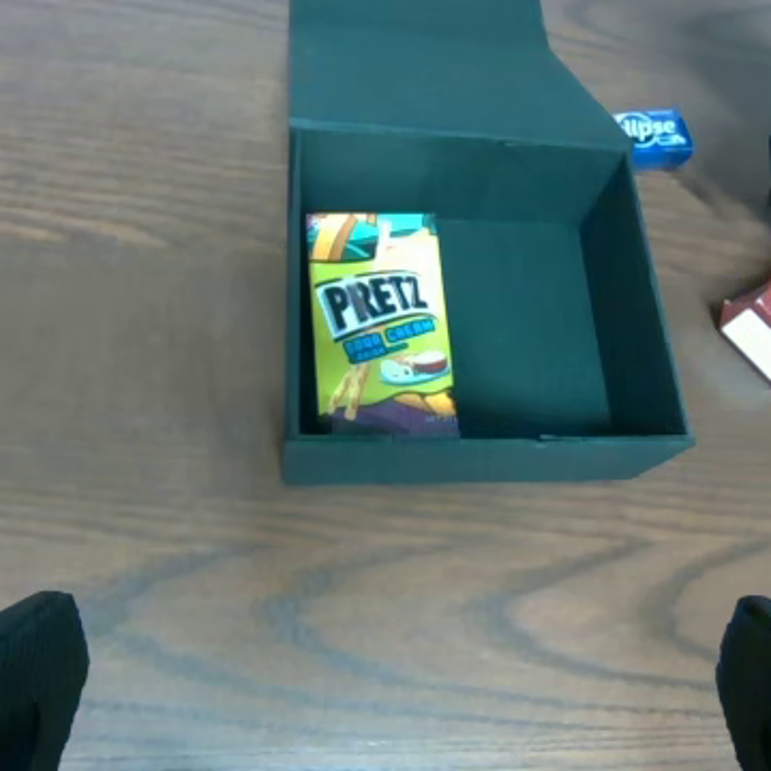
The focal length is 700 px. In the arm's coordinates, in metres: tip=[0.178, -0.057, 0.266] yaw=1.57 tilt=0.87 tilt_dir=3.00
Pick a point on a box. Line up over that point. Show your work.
Box: pixel (450, 127)
Where the gripper would land: (302, 669)
Gap right in the picture ≈ 0.063 m
Gap up in the picture ≈ 0.283 m
Picture right, in the arm's axes = (cos(yaw), sin(yaw)) = (cos(1.57), sin(1.57)) = (0.001, 1.000)
Picture up, in the arm's axes = (-sin(yaw), cos(yaw)) = (-1.000, 0.001)
Move = gap right · picture right + gap up · picture up = 0.063 · (0.001, 1.000) + 0.283 · (-1.000, 0.001) = (-0.283, 0.063) m
Target = tip + move = (0.178, -0.057) + (-0.283, 0.063) = (-0.105, 0.006) m
Length of the move = √((-0.283)² + 0.063²) = 0.290 m
Lined up before moving (within 0.02 m)? 0.290 ≥ 0.02, so no
